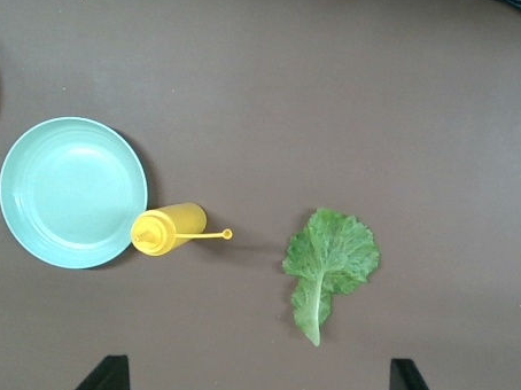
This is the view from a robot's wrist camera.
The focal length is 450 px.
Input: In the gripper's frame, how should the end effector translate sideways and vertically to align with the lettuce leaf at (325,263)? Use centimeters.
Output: 5.6 centimeters to the right / 6.0 centimeters down
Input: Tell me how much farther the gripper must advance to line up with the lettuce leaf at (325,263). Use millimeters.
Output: 408 millimeters
